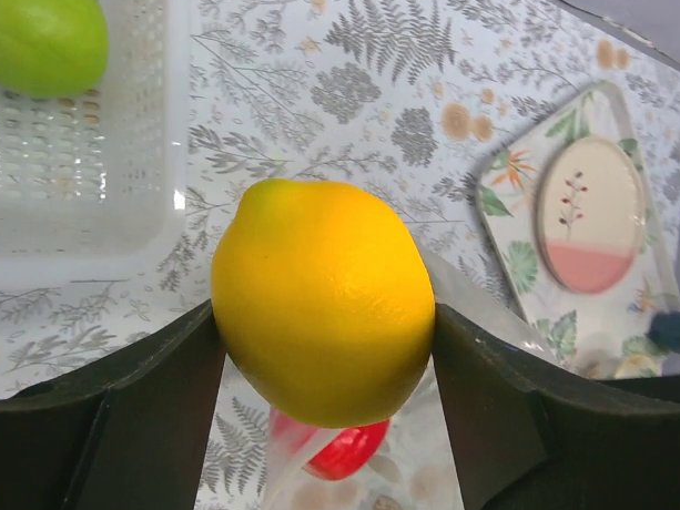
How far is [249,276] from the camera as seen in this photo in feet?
0.40

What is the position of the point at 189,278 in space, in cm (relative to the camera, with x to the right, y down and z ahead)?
(-12.6, 2.0, 36.0)

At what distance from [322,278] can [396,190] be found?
348mm

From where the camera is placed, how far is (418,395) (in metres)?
0.48

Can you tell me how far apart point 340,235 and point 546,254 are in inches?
19.59

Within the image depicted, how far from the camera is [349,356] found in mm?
119

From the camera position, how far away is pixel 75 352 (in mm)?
324

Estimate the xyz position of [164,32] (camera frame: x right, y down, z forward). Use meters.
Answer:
(-0.101, -0.128, 0.247)

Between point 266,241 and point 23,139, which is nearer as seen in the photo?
point 266,241

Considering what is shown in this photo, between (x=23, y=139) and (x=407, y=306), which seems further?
(x=23, y=139)

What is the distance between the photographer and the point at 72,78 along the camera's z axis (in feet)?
0.85

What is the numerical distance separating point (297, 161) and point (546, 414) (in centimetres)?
35.5

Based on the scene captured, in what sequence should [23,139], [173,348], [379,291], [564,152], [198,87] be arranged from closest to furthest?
[173,348] → [379,291] → [23,139] → [198,87] → [564,152]

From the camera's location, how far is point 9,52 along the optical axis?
236mm

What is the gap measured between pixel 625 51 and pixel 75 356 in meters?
0.77

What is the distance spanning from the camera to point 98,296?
0.33 metres

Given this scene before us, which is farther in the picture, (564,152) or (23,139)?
(564,152)

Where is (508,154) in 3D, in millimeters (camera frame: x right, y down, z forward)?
(200, -119, 519)

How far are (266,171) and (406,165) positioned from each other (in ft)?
0.50

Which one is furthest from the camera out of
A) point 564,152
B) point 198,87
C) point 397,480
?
point 564,152

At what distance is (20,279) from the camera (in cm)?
21.9

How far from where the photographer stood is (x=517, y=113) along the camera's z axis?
0.53 m

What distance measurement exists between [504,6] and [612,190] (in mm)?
288
